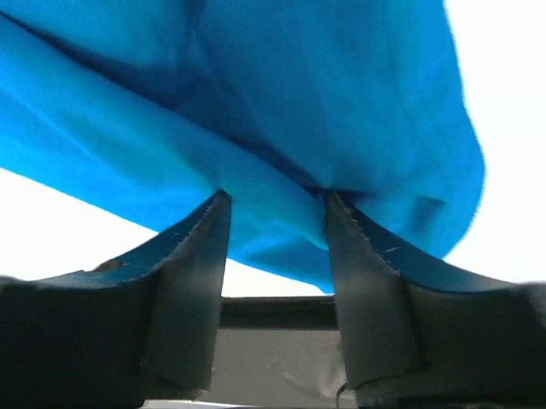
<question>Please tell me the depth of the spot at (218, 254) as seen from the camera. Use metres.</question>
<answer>0.121 m</answer>
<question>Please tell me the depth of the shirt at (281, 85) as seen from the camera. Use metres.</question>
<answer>0.127 m</answer>
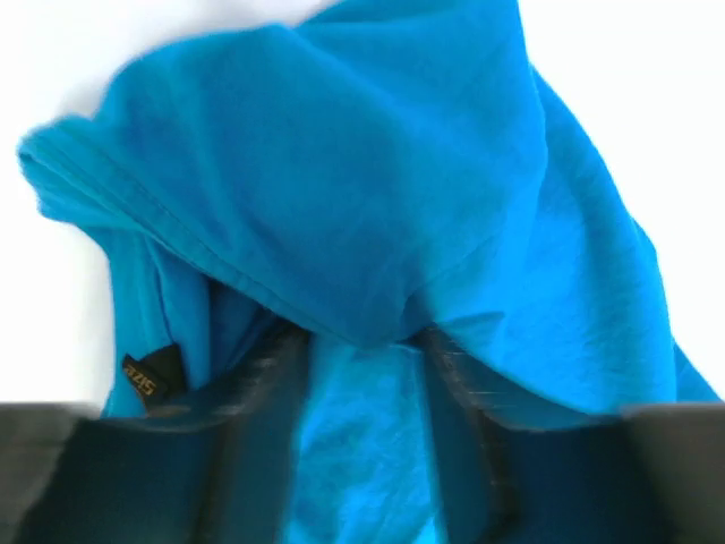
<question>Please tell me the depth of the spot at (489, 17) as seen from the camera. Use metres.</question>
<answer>0.122 m</answer>
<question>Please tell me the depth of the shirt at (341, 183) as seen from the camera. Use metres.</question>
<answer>0.129 m</answer>
